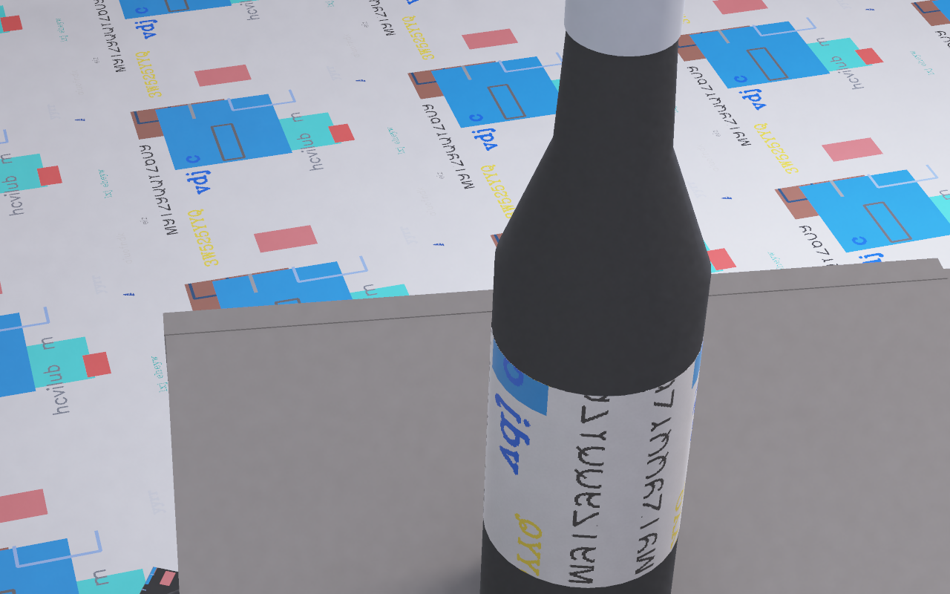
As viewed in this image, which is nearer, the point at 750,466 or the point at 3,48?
the point at 750,466

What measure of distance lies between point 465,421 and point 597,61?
0.23 metres

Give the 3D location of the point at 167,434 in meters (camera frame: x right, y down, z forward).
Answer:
(-0.230, 0.103, 1.556)

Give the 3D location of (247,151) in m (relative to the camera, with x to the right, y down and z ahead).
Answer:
(-0.202, -0.129, 1.847)

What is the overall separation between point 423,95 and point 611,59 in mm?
1416

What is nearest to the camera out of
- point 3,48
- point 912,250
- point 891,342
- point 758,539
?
point 758,539

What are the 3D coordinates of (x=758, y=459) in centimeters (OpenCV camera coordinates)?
(9.8, 5.6, 71.8)

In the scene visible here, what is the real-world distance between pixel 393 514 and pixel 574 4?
23.3 cm

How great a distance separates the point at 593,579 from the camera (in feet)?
2.01

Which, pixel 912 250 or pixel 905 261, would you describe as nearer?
pixel 905 261

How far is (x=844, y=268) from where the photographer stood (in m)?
0.80

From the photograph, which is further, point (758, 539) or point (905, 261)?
point (905, 261)

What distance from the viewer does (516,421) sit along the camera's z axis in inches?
23.07

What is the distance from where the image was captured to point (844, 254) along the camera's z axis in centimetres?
175.5

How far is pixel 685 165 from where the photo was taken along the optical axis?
1.85 metres

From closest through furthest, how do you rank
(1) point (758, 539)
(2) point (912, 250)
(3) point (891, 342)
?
(1) point (758, 539)
(3) point (891, 342)
(2) point (912, 250)

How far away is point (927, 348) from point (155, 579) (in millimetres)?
749

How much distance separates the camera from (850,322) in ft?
2.55

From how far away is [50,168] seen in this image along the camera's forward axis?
5.968ft

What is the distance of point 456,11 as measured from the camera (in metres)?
2.04

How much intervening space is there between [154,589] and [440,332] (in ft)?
2.21

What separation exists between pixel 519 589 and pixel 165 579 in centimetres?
80.4

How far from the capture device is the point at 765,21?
2.05m
